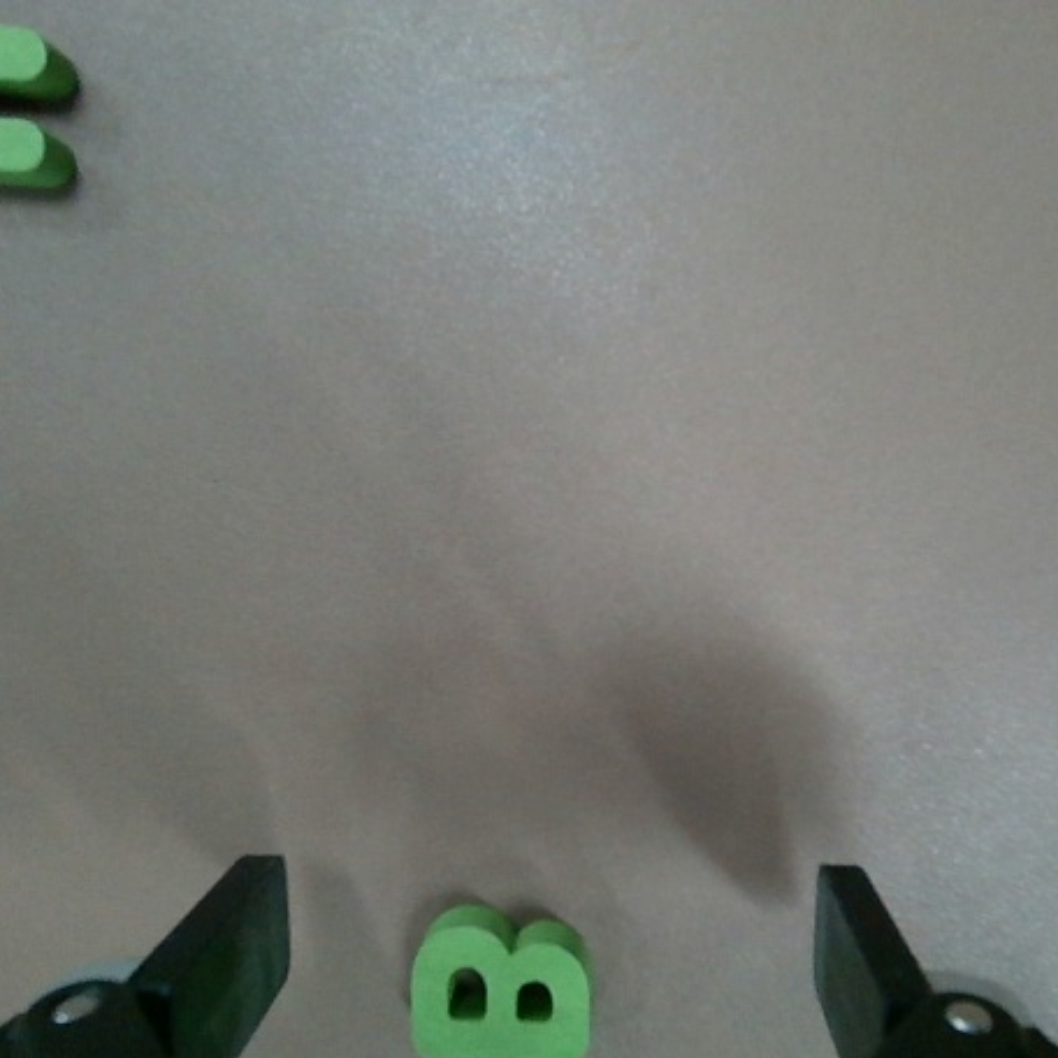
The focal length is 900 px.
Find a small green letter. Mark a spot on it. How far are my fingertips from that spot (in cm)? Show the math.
Where the fingertips would meet: pixel (554, 906), depth ≈ 16.4 cm
Small green letter: pixel (502, 996), depth ≈ 15.6 cm
Forward = object depth - fingertip depth = 15.6 - 16.4 = -0.8 cm
Right of the fingertips ≈ -0.9 cm
Down from the fingertips ≈ 1.3 cm
Total distance = √(forward² + right² + down²) = √((-0.8)² + (-0.9)² + 1.3²) = 1.8 cm
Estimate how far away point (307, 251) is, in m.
0.154
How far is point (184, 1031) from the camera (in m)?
0.116
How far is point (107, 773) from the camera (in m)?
0.162
